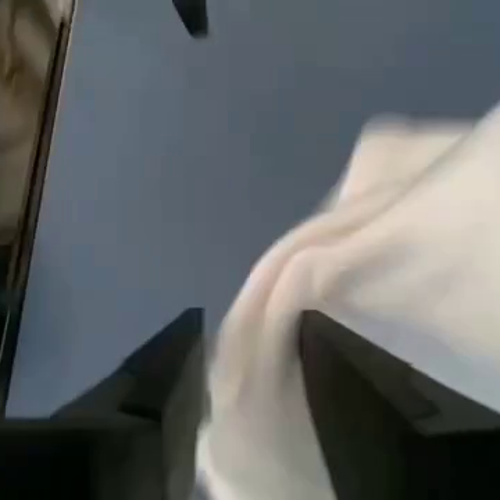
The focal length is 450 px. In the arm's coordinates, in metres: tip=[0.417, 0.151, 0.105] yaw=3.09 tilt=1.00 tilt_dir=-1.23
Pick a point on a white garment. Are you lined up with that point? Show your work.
White garment: pixel (435, 259)
Going straight down, the gripper lands at: (266, 340)
Error right in the picture ≈ 0.043 m
Error up in the picture ≈ 0.021 m
Picture right, in the arm's axes = (cos(yaw), sin(yaw)) = (cos(3.09), sin(3.09)) = (-0.999, 0.052)
Picture up, in the arm's axes = (-sin(yaw), cos(yaw)) = (-0.052, -0.999)
Move = error right × picture right + error up × picture up = 0.043 × (-0.999, 0.052) + 0.021 × (-0.052, -0.999) = (-0.044, -0.019) m
New position = tip + move = (0.417, 0.151) + (-0.044, -0.019) = (0.373, 0.132) m
Distance to move = √((-0.044)² + (-0.019)²) = 0.048 m
Lined up (within 0.02 m)? 0.048 ≥ 0.02, so no
